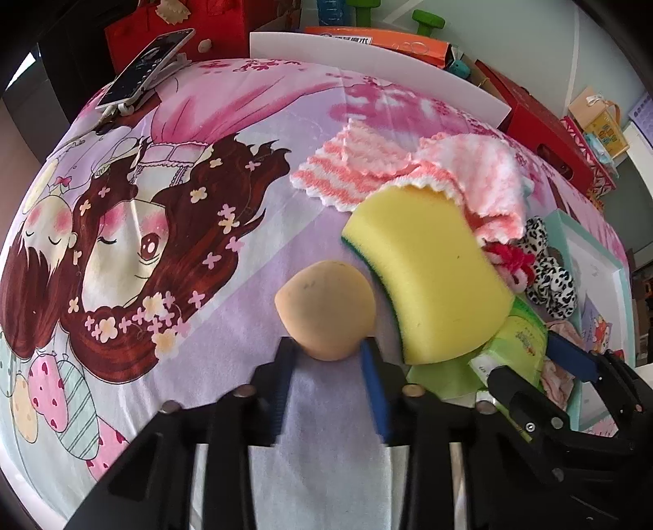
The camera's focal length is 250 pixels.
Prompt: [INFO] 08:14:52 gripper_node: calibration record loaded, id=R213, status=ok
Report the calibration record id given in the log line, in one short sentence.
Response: The calibration record id is R213.

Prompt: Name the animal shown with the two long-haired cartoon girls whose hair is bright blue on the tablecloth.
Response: The cartoon girls' hair is brown, not blue, and I can't make out a clear animal with them.

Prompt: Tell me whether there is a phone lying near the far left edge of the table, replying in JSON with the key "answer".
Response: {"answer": "yes"}

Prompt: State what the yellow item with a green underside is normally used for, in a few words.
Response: Scrubbing and washing dishes

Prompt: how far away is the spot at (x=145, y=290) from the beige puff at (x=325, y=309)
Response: approx. 0.106m

